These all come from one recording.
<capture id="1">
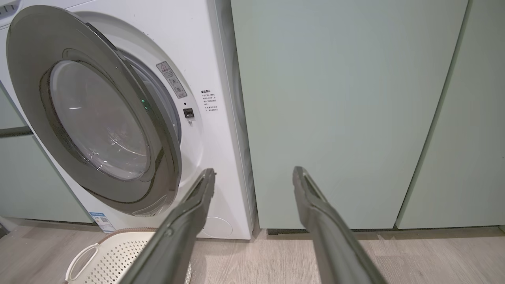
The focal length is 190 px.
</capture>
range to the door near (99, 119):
51.2cm
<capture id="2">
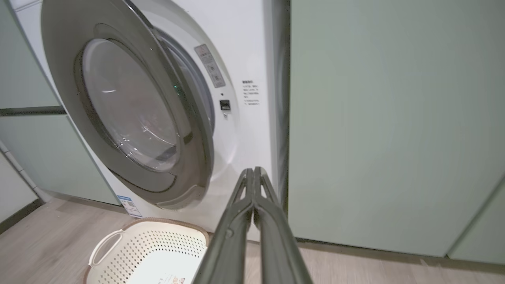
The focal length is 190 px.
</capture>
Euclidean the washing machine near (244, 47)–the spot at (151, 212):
66.3cm
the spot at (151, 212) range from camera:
70.0cm
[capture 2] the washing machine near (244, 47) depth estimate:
32.4cm
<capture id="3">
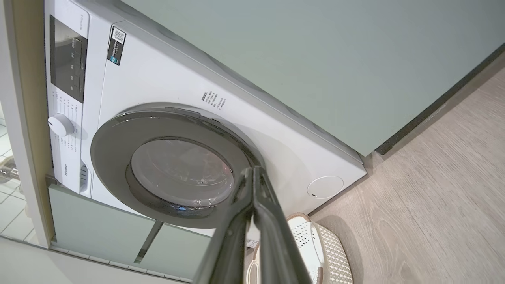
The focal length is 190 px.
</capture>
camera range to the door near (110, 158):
50.6cm
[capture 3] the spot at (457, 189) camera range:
38.8cm
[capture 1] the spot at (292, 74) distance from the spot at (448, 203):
56.8cm
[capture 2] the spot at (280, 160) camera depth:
45.4cm
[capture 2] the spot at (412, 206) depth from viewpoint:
41.9cm
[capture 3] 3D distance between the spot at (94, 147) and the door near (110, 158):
4.7cm
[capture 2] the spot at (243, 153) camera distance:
44.3cm
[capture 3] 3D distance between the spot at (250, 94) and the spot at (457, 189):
48.6cm
